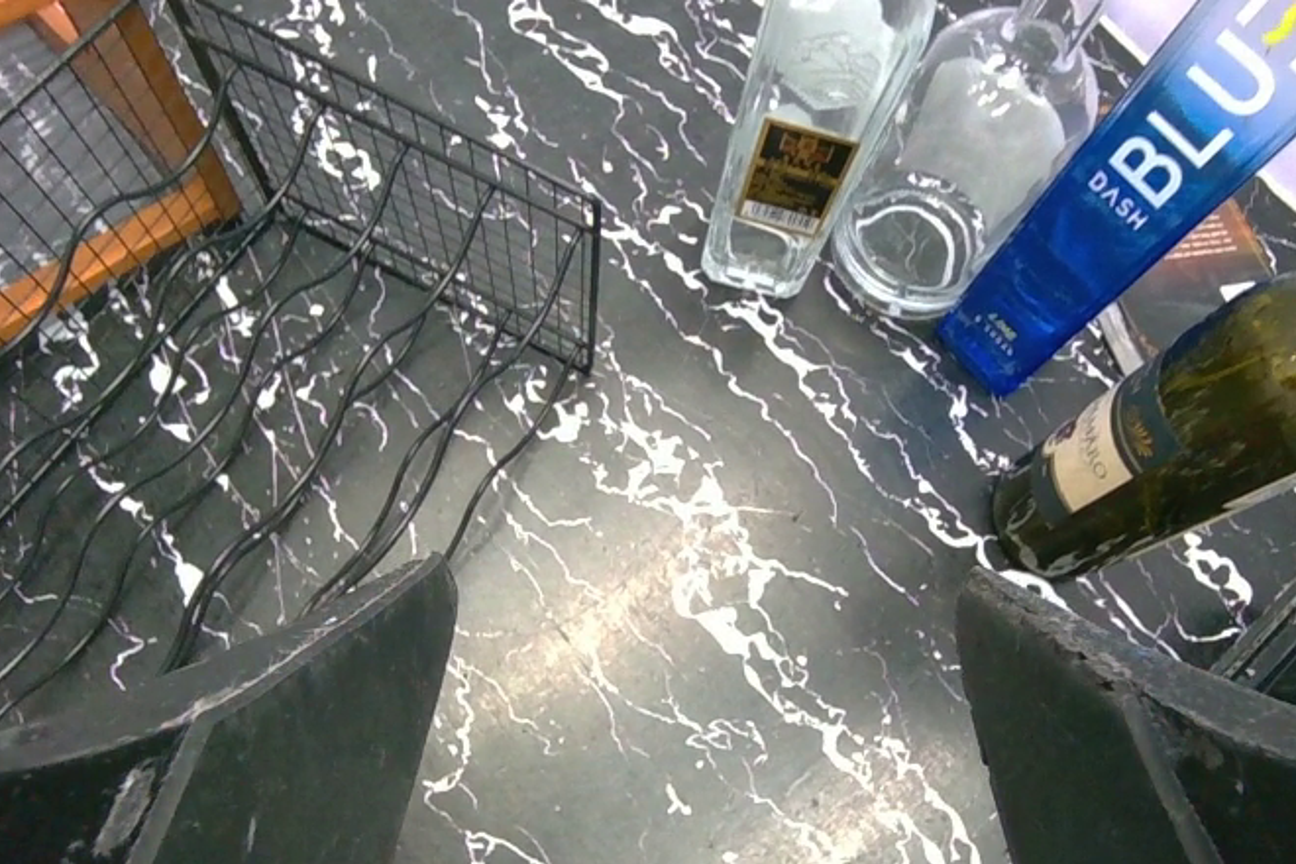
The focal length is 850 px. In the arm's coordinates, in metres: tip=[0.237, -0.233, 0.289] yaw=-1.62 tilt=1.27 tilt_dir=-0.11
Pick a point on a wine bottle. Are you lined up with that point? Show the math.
Wine bottle: pixel (1285, 387)
Going straight down, the gripper lands at: (592, 735)
Gap right in the picture ≈ 0.220 m
Gap up in the picture ≈ 0.102 m
Picture right, in the arm's axes = (cos(yaw), sin(yaw)) = (cos(-1.62), sin(-1.62)) = (-0.049, -0.999)
Picture up, in the arm's axes = (-sin(yaw), cos(yaw)) = (0.999, -0.049)
Move = gap right * picture right + gap up * picture up = 0.220 * (-0.049, -0.999) + 0.102 * (0.999, -0.049) = (0.091, -0.225) m
New position = tip + move = (0.237, -0.233) + (0.091, -0.225) = (0.328, -0.458) m
Distance to move = sqrt(0.091^2 + (-0.225)^2) = 0.243 m
Lined up (within 0.02 m)? 0.243 >= 0.02, so no
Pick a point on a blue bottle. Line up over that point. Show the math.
Blue bottle: pixel (1255, 63)
Going straight down, the gripper lands at: (592, 735)
Gap right in the picture ≈ 0.204 m
Gap up in the picture ≈ 0.209 m
Picture right, in the arm's axes = (cos(yaw), sin(yaw)) = (cos(-1.62), sin(-1.62)) = (-0.049, -0.999)
Picture up, in the arm's axes = (-sin(yaw), cos(yaw)) = (0.999, -0.049)
Move = gap right * picture right + gap up * picture up = 0.204 * (-0.049, -0.999) + 0.209 * (0.999, -0.049) = (0.199, -0.214) m
New position = tip + move = (0.237, -0.233) + (0.199, -0.214) = (0.436, -0.447) m
Distance to move = sqrt(0.199^2 + (-0.214)^2) = 0.292 m
Lined up already (within 0.02 m)? 0.292 >= 0.02, so no
